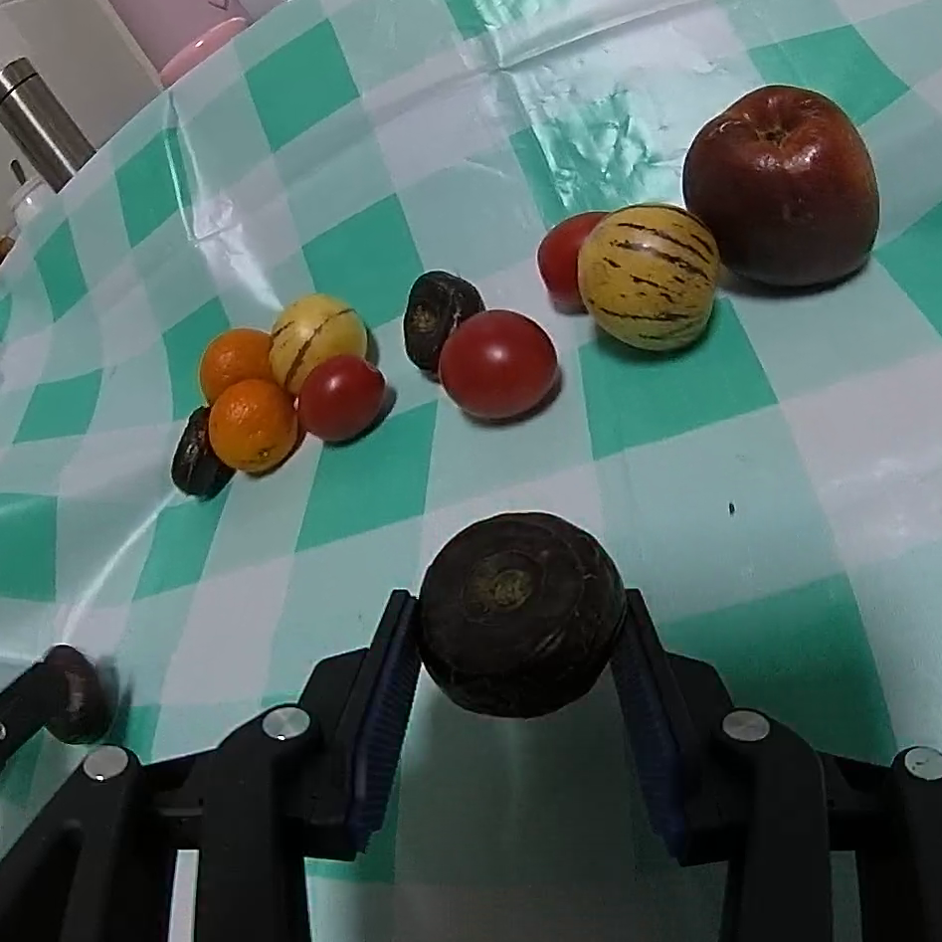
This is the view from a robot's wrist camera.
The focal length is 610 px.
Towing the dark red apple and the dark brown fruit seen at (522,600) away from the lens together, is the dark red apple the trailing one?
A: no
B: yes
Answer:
A
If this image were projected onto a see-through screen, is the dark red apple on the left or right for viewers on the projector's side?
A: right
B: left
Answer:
A
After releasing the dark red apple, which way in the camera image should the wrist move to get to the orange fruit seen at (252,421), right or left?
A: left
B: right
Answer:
A
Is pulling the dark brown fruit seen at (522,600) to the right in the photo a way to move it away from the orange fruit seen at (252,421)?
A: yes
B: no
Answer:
A
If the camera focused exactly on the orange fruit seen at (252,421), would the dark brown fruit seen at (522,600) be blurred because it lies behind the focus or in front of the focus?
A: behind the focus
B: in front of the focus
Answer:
B
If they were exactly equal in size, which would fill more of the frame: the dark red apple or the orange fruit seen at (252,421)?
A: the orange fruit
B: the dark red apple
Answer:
B
